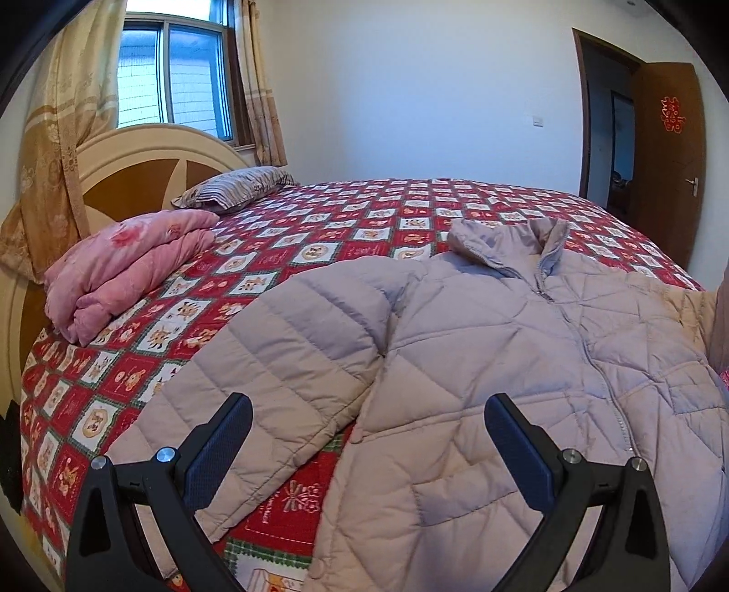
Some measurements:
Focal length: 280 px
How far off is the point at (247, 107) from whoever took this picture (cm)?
138.9 cm.
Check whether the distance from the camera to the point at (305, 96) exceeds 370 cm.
nope
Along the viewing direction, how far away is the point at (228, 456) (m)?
Around 0.084 m.
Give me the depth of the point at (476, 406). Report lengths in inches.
7.5 in.
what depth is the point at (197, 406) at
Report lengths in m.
Maybe 0.225 m.
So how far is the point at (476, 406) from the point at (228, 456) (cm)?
approx 17.0 cm
